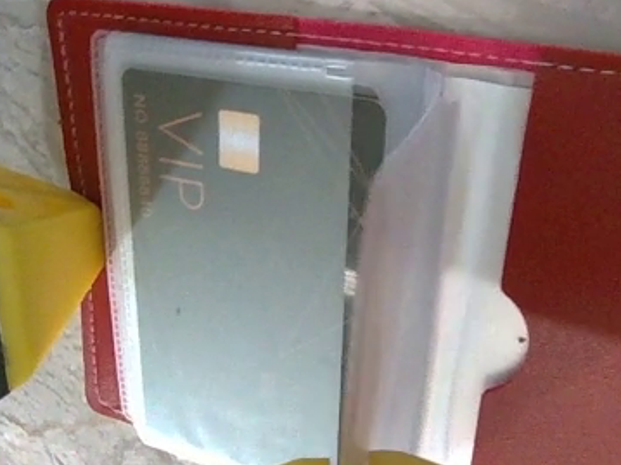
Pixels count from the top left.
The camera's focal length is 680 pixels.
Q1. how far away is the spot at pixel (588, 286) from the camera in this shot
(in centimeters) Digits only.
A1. 11.2

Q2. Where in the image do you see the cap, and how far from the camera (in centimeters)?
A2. not in the image

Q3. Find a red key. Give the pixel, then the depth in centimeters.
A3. can't see any red key

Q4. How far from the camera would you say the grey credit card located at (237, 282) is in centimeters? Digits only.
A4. 13.5

